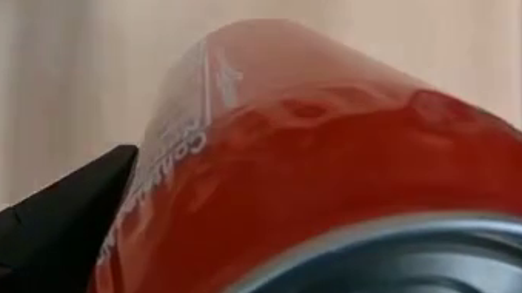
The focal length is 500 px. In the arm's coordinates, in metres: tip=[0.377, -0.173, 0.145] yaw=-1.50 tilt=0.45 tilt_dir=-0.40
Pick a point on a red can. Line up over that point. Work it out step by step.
Red can: pixel (333, 167)
Where the gripper would land: (302, 162)
Error right in the picture ~ -0.015 m (measured parallel to the ground, though from here the point appears right of the landing spot)
Error up in the picture ~ 0.007 m
Picture right, in the arm's axes = (cos(yaw), sin(yaw)) = (cos(-1.50), sin(-1.50)) = (0.071, -0.997)
Picture up, in the arm's axes = (-sin(yaw), cos(yaw)) = (0.997, 0.071)
Move = error right * picture right + error up * picture up = -0.015 * (0.071, -0.997) + 0.007 * (0.997, 0.071) = (0.006, 0.015) m
Goal = tip + move = (0.377, -0.173) + (0.006, 0.015) = (0.383, -0.158) m
Distance to move = sqrt(0.006**2 + 0.015**2) = 0.016 m
Already lined up (within 0.02 m)? 0.016 < 0.02, so yes
